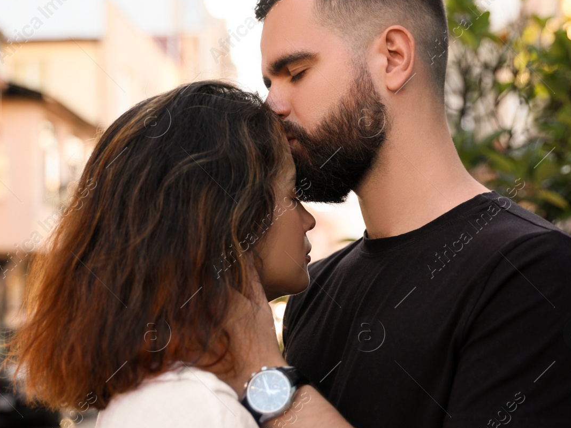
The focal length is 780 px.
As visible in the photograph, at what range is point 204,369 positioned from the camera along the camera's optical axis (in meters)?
1.54

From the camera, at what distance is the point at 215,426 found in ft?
4.63

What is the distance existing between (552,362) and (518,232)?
0.30 meters

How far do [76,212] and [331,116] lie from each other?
0.70 meters

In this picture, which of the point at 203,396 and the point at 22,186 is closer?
the point at 203,396

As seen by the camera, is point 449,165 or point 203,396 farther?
point 449,165

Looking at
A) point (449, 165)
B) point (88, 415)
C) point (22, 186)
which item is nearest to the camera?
point (449, 165)

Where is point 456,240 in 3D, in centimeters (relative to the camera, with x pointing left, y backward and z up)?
(-39, -181, -6)

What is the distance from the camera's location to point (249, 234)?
1731 mm

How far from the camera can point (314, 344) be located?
6.79 ft

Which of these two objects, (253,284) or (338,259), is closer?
(253,284)

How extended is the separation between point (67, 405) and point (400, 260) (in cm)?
85

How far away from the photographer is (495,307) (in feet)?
5.15

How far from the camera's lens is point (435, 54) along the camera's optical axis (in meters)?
2.20

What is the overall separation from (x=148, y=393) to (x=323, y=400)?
14.6 inches

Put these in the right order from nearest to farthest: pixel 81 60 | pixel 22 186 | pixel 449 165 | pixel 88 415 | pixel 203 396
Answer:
pixel 203 396, pixel 449 165, pixel 88 415, pixel 22 186, pixel 81 60

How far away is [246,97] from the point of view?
6.32 feet

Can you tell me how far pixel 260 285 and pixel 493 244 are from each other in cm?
51

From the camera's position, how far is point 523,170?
9.89 ft

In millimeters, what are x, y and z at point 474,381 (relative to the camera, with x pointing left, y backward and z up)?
(-369, -1531, -327)

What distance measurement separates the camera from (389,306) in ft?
5.98

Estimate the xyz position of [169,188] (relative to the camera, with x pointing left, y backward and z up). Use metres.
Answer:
(0.24, -1.64, 0.05)

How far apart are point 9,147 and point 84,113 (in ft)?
16.8
